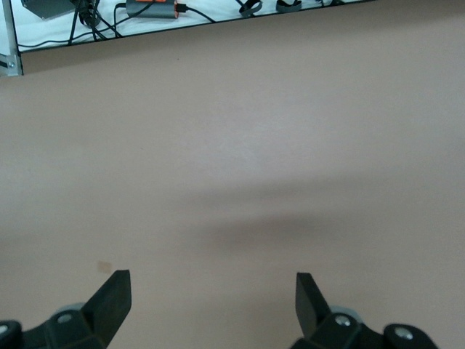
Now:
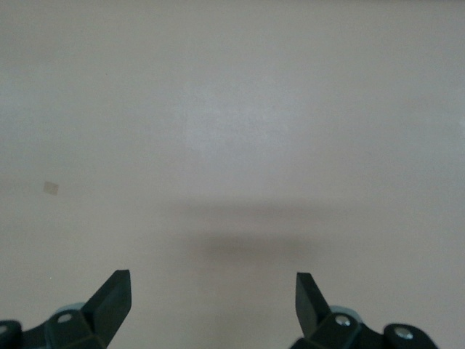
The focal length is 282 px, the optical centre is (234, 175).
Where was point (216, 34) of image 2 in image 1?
[246, 90]
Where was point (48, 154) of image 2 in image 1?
[98, 235]
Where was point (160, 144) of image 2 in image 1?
[206, 209]
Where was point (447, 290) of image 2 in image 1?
out of view
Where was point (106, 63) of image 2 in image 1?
[141, 137]
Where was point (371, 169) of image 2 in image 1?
[432, 203]
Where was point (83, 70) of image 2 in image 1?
[119, 148]
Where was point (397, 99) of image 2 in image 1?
[448, 125]
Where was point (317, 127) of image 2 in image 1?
[366, 168]
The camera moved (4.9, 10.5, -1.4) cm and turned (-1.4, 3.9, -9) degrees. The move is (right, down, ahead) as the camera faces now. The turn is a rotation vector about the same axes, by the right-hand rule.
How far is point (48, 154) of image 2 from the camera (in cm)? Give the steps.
Match in image 1: (98, 235)
Lens distortion: small
With the camera's turn undone = (98, 235) rotated by (1.4, -3.9, 9) degrees = (67, 206)
Disparity in y = 206 - 154 = 52 px
Pixels from centre = 206 - 175 = 31 px
Depth = (focal length * move down - pixels from centre * move ahead) / disparity = (282 * 10.5 - 31 * (-1.4)) / 52 = (2961 - (-43.4)) / 52 = 3004.4 / 52 = 57.8 cm
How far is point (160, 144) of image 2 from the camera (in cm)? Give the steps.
Match in image 1: (206, 209)
Lens distortion: small
With the camera's turn undone = (206, 209) rotated by (1.4, -3.9, 9) degrees = (182, 196)
Disparity in y = 196 - 144 = 52 px
Pixels from centre = 196 - 175 = 21 px
Depth = (focal length * move down - pixels from centre * move ahead) / disparity = (282 * 10.5 - 21 * (-1.4)) / 52 = (2961 - (-29.4)) / 52 = 2990.4 / 52 = 57.5 cm
